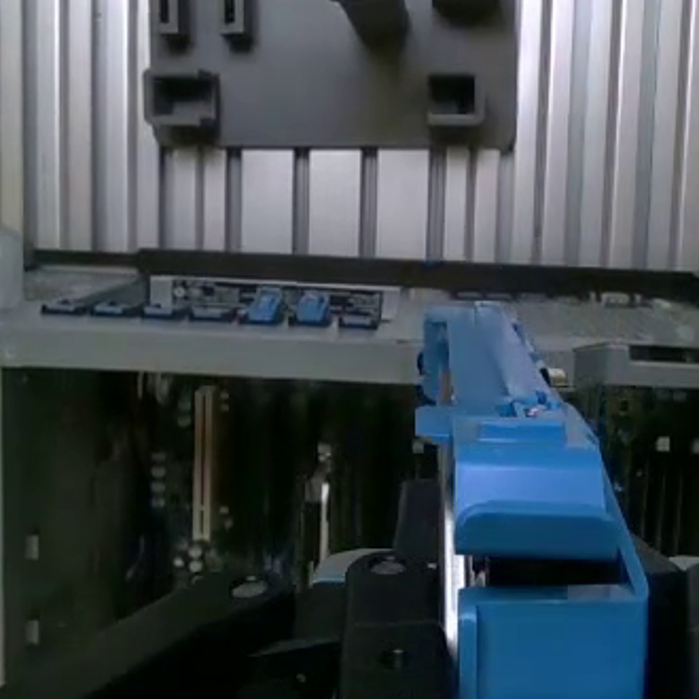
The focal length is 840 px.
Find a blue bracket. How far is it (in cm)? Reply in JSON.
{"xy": [547, 653], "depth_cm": 10.2}
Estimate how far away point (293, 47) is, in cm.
46.9
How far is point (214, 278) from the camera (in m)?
0.47
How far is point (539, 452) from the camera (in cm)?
11.9
